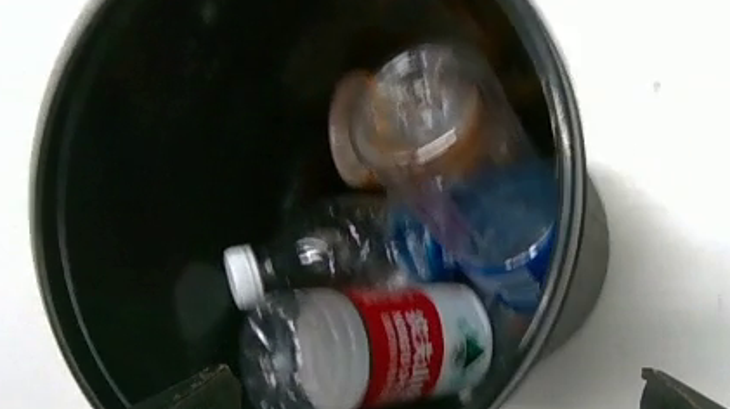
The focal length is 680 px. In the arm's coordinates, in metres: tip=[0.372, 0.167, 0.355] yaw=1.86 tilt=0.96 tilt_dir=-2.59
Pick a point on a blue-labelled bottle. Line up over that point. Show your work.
Blue-labelled bottle: at (437, 130)
Spot straight below the gripper: (532, 364)
Offset right in the picture ≈ -0.047 m
Offset up in the picture ≈ 0.089 m
Picture right, in the arm's axes = (cos(yaw), sin(yaw)) = (cos(1.86), sin(1.86)) = (-0.285, 0.958)
Picture up, in the arm's axes = (-sin(yaw), cos(yaw)) = (-0.958, -0.285)
Move = offset right · picture right + offset up · picture up = -0.047 · (-0.285, 0.958) + 0.089 · (-0.958, -0.285) = (-0.072, -0.070) m
Target = tip + move = (0.372, 0.167) + (-0.072, -0.070) = (0.300, 0.097) m
Distance to move = √((-0.072)² + (-0.070)²) = 0.100 m
Lined up before moving (within 0.02 m)? 0.100 ≥ 0.02, so no
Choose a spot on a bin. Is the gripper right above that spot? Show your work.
Bin: at (182, 130)
Spot straight below the gripper: (532, 364)
Offset right in the picture ≈ -0.193 m
Offset up in the picture ≈ 0.109 m
Picture right, in the arm's axes = (cos(yaw), sin(yaw)) = (cos(1.86), sin(1.86)) = (-0.285, 0.958)
Picture up, in the arm's axes = (-sin(yaw), cos(yaw)) = (-0.958, -0.285)
Move = offset right · picture right + offset up · picture up = -0.193 · (-0.285, 0.958) + 0.109 · (-0.958, -0.285) = (-0.049, -0.216) m
Target = tip + move = (0.372, 0.167) + (-0.049, -0.216) = (0.323, -0.049) m
Distance to move = √((-0.049)² + (-0.216)²) = 0.221 m
Lined up (within 0.02 m)? 0.221 ≥ 0.02, so no
